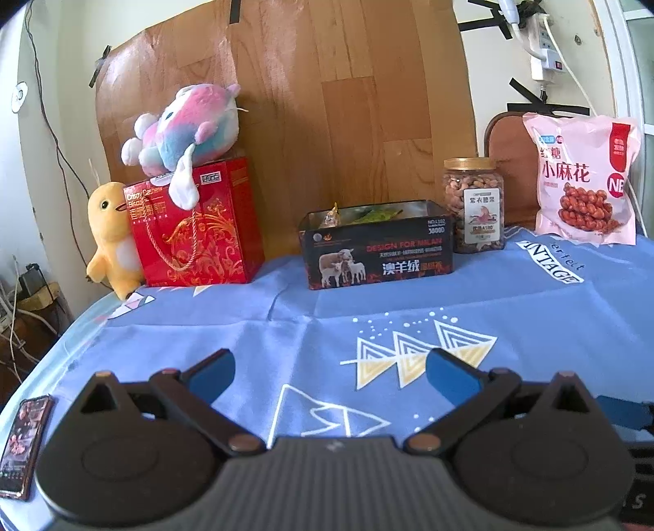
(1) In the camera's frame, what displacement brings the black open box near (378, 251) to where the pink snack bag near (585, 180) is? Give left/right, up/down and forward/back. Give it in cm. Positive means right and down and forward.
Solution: [+35.9, -12.9, -2.8]
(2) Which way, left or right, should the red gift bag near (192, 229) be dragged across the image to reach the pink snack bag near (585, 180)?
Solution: right
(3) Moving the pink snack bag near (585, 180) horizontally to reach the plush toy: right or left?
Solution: left
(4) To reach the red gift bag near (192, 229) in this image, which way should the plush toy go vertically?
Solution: down
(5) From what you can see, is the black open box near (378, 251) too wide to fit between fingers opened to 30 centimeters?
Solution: no
